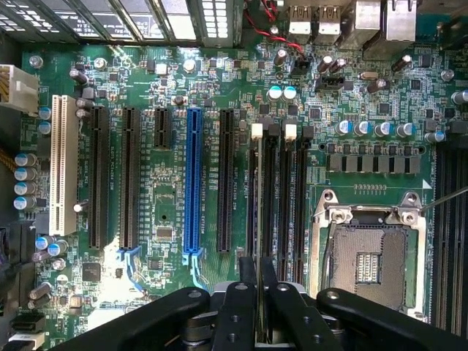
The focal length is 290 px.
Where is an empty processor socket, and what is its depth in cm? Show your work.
Position in the image: (365, 256)
Opposite edges: (311, 248), (425, 253)
Span in the image = sqrt((425 - 311)^2 + (253 - 248)^2) = 114 px
Physical span: about 7.6 cm
Depth = focal length * physical span / span in the image = 290 * 7.6 / 114 = 19.3 cm
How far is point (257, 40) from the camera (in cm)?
18.7
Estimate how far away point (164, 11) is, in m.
0.15
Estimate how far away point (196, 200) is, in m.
0.18
